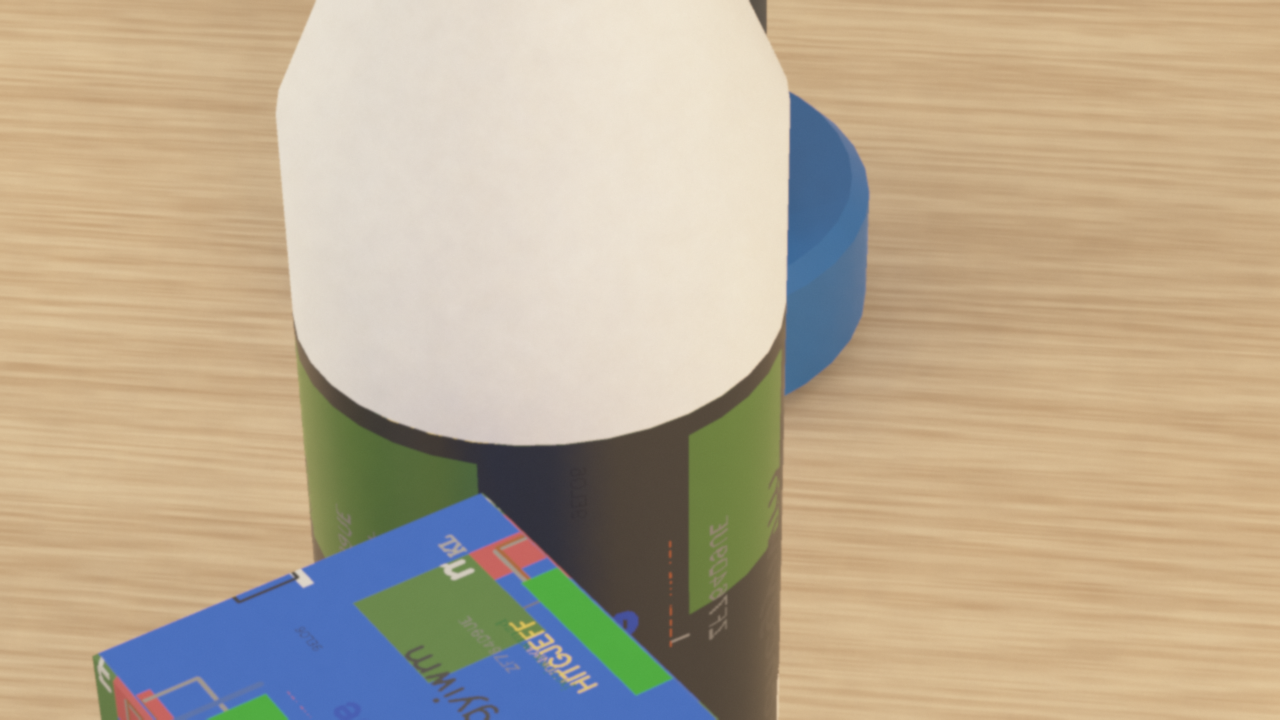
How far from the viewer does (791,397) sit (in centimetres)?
74.5

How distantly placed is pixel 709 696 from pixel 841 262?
0.225 meters

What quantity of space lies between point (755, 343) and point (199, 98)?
38.2 cm

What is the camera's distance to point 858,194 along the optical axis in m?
0.751

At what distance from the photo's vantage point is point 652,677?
421 mm

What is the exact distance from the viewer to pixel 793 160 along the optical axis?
760mm

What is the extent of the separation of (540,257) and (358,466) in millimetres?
55

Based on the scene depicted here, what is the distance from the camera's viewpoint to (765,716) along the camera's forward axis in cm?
54.8

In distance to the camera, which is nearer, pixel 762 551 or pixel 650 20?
pixel 650 20

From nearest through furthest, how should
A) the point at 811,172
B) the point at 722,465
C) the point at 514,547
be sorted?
the point at 514,547 < the point at 722,465 < the point at 811,172

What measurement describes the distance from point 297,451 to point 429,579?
0.298 metres

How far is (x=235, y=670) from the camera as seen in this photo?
1.386 ft

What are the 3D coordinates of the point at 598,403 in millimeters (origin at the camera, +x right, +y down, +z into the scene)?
(-6, 6, 482)

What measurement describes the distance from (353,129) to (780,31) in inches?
16.40

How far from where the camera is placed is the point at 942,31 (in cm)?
87.5

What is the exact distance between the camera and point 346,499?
20.01 inches

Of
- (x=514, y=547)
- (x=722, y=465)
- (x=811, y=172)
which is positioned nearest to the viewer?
(x=514, y=547)

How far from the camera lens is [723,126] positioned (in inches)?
18.62

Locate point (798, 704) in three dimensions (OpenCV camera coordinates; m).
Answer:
(0.031, 0.068, 0.662)

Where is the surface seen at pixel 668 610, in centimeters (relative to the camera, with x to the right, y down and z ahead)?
(0.4, 3.8, 51.0)

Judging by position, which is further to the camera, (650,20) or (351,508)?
(351,508)
